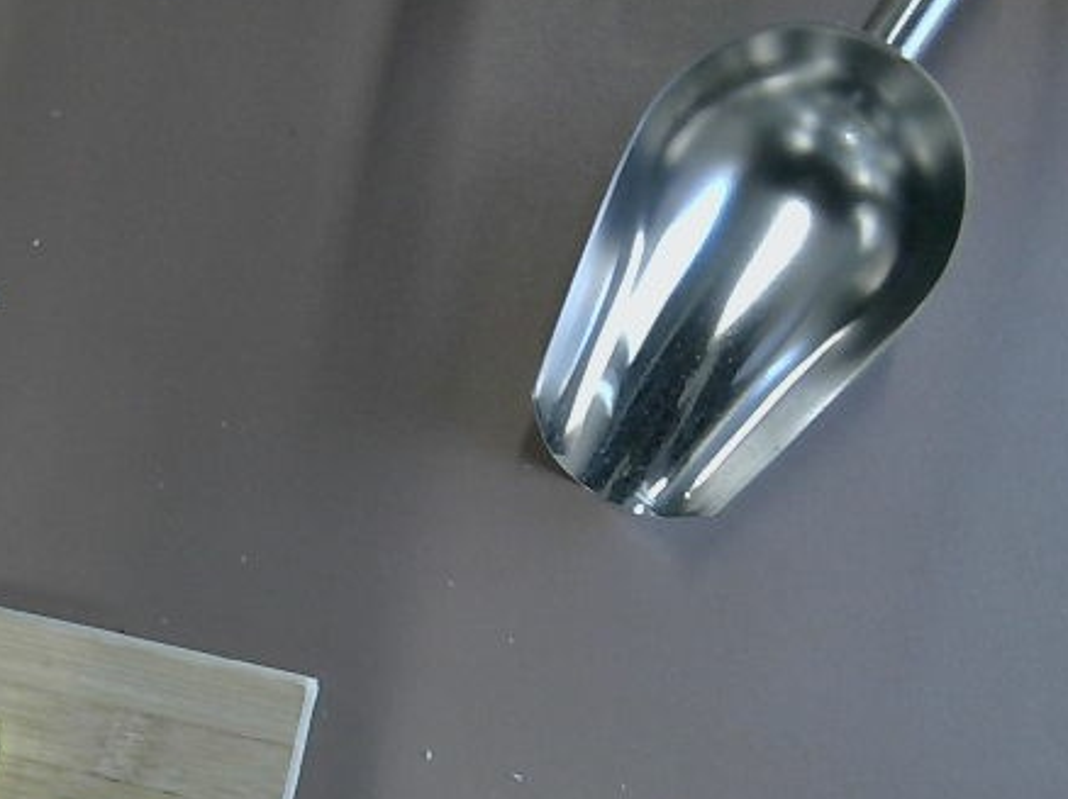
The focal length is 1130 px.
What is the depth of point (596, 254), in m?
0.329
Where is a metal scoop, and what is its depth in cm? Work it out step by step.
Position in the image: (779, 220)
Endpoints: (655, 512), (860, 33)
Size in pixels = sqrt((860 - 655)^2 + (512 - 33)^2) = 521 px
Actual size: about 14.4 cm
Depth = focal length * actual size / size in pixels = 1130 * 14.4 / 521 = 31.2 cm
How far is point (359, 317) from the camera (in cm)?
36.0
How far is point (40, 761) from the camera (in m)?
0.347
